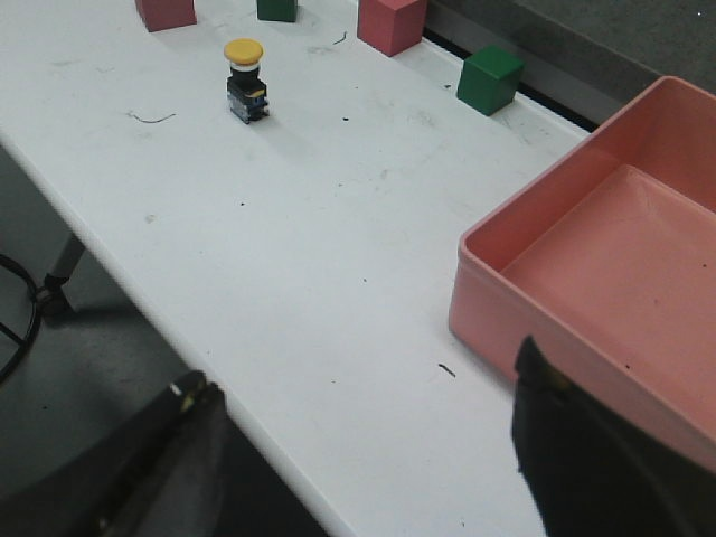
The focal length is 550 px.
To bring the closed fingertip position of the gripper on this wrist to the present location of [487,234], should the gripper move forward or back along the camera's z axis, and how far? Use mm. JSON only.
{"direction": "forward", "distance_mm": 283}

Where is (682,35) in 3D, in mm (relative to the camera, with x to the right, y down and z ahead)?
(334, -224, 565)

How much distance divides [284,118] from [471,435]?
0.379 metres

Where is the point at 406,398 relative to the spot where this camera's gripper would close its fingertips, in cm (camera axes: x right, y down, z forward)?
(3.5, 7.4, 29.1)

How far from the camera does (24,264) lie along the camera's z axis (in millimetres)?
1311

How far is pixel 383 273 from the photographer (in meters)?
0.478

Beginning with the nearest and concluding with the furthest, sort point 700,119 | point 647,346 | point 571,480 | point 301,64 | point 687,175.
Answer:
point 571,480
point 647,346
point 700,119
point 687,175
point 301,64

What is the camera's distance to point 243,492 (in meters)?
1.044

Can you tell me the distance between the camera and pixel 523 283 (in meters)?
0.474

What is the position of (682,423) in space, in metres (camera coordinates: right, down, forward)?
(0.180, 0.092, 0.304)

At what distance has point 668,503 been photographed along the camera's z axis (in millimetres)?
64

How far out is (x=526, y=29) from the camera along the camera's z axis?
59.9 cm

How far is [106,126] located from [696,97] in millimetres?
564

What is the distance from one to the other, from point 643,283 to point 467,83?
283 mm

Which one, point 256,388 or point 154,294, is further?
point 154,294

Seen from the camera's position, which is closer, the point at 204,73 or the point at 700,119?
the point at 700,119

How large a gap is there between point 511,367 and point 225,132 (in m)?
0.368

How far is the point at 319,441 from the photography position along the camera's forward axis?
1.262 feet

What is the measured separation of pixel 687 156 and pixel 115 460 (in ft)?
1.922

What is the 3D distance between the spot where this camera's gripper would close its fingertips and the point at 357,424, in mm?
291

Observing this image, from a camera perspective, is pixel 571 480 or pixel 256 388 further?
pixel 256 388

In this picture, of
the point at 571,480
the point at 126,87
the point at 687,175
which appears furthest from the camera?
the point at 126,87

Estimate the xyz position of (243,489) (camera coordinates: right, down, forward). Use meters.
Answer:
(-0.210, 0.442, 1.048)

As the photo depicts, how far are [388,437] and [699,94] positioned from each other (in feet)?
1.338

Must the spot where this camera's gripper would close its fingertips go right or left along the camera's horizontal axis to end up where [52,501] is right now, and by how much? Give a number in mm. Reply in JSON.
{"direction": "left", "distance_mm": 41}

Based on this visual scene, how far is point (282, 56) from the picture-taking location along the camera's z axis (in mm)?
666

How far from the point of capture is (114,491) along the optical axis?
73mm
